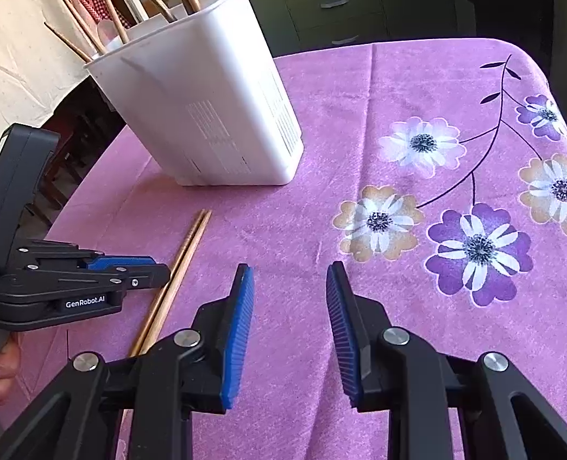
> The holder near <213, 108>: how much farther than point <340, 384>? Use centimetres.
around 4.8 cm
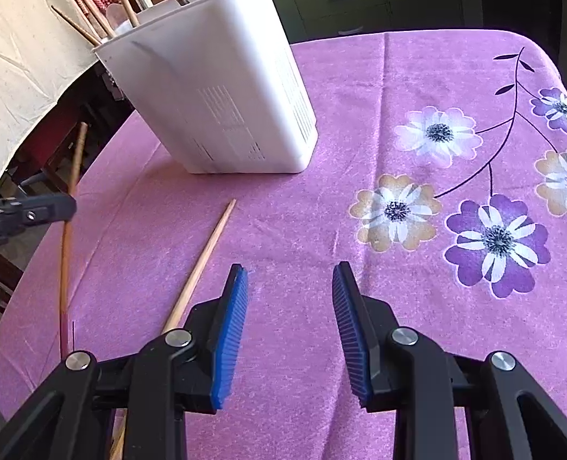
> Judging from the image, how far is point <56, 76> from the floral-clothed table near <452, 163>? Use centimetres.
around 129.9 cm
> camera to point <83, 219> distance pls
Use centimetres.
around 35.8 cm
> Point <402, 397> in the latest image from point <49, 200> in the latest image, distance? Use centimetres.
around 23.1 cm
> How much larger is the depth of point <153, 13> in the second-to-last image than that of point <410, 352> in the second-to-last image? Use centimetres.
around 97.1 cm
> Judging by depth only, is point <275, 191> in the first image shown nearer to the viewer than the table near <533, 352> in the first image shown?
no
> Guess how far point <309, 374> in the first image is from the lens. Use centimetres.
around 18.3 cm
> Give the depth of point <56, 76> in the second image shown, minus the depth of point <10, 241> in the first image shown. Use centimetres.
79.9 cm
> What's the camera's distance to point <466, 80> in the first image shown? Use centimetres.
around 28.0 cm
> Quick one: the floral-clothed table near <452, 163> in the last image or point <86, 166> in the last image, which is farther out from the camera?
point <86, 166> in the last image
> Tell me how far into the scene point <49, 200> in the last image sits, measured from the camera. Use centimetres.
around 18.9 cm
